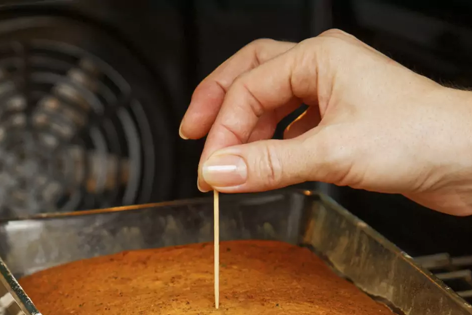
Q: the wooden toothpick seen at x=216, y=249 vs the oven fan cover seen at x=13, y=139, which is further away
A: oven fan cover
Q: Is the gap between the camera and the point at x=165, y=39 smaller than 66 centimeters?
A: no
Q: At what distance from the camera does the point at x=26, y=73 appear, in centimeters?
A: 107.5
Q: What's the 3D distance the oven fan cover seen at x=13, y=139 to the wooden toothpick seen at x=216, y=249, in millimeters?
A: 235
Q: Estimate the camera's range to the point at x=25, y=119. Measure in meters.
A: 1.081
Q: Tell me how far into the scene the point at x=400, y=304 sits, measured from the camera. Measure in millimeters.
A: 933
